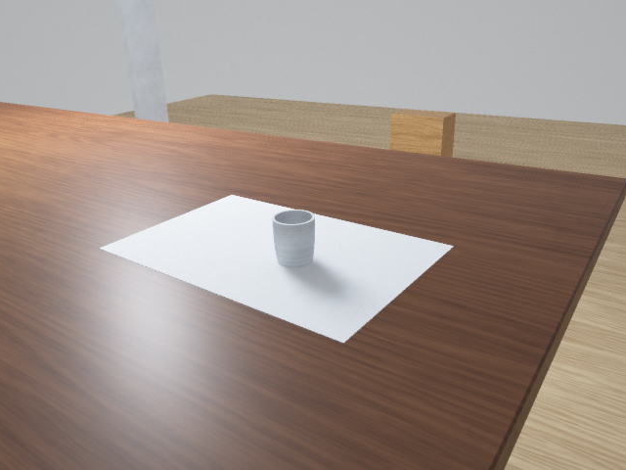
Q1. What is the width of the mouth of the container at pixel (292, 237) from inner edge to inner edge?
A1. ~4 cm.

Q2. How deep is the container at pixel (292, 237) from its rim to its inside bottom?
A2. ~4 cm.

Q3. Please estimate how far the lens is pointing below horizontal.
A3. ~23 deg.

